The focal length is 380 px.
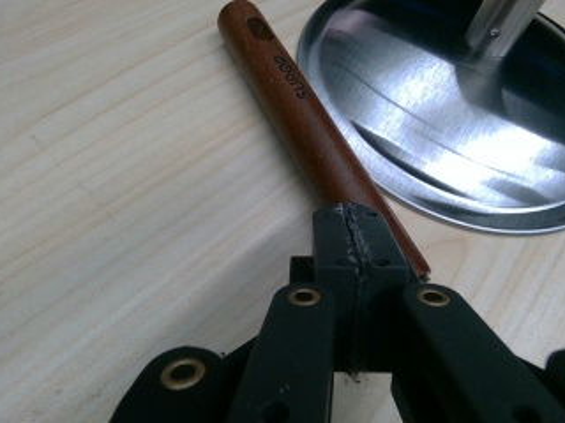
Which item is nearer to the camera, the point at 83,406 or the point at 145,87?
the point at 83,406

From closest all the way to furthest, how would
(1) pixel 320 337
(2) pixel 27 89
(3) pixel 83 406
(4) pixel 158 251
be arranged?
(1) pixel 320 337 → (3) pixel 83 406 → (4) pixel 158 251 → (2) pixel 27 89

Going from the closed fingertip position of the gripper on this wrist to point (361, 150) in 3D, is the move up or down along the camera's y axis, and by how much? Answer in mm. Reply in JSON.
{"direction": "up", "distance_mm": 29}

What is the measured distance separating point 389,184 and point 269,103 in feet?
0.169

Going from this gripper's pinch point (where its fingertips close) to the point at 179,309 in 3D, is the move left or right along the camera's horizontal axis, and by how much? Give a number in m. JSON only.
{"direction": "left", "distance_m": 0.048}

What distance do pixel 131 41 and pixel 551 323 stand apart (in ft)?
0.611

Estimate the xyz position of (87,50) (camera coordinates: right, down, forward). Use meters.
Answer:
(-0.077, -0.064, 0.156)

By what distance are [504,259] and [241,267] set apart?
8.8cm

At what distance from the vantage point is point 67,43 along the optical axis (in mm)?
157

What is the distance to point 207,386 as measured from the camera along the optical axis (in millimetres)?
55

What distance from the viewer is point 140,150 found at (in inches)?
5.31

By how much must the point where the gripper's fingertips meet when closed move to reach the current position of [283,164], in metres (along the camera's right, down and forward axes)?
(-0.018, -0.023, 0.025)

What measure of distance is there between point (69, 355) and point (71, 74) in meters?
0.103

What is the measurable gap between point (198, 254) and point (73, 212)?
4.2 centimetres

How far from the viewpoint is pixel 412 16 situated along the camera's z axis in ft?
0.544

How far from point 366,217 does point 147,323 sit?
6.7 centimetres

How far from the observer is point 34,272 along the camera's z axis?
113mm

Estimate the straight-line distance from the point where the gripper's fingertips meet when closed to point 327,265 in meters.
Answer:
0.037

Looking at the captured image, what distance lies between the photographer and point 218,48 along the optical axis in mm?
162

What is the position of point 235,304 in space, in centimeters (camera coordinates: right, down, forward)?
(-1.3, 2.7, 11.2)

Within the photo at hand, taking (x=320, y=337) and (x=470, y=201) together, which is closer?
(x=320, y=337)

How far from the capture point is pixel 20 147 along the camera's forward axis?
13.2 centimetres

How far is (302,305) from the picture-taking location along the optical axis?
69 millimetres

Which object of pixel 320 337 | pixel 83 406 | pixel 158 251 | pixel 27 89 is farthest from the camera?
pixel 27 89

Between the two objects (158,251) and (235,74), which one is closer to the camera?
(158,251)

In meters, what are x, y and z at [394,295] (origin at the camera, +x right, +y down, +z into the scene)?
(0.022, 0.017, 0.075)

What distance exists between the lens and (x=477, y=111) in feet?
0.480
